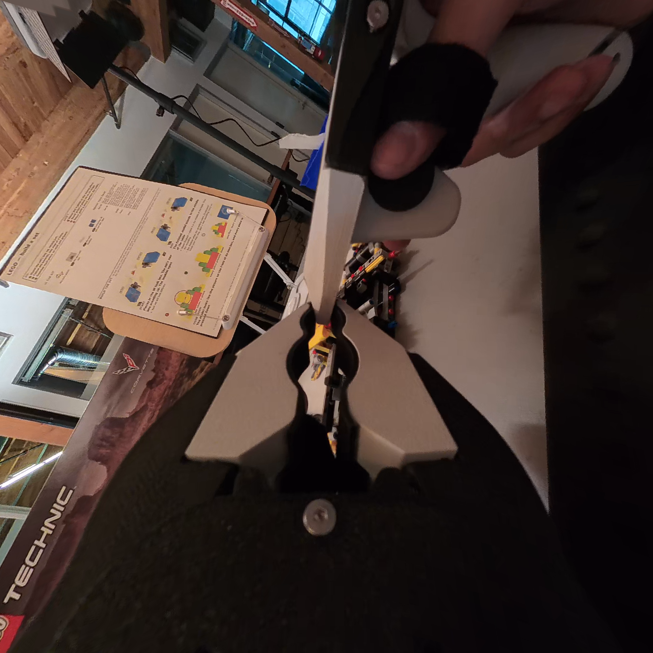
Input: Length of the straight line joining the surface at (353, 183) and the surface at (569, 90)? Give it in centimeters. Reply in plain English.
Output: The estimated distance from the surface at (569, 90) to the surface at (353, 183) is 8.7 centimeters.
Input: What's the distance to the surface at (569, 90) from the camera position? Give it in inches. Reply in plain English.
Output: The distance from the camera to the surface at (569, 90) is 3.9 inches.
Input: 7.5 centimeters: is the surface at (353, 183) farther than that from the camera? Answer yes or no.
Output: Yes
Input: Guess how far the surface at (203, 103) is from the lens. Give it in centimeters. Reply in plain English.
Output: The surface at (203, 103) is at a depth of 421.8 centimeters.
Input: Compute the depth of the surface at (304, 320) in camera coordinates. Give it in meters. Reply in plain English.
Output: The estimated depth of the surface at (304, 320) from the camera is 0.114 meters.
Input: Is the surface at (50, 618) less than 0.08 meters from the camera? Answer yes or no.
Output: Yes
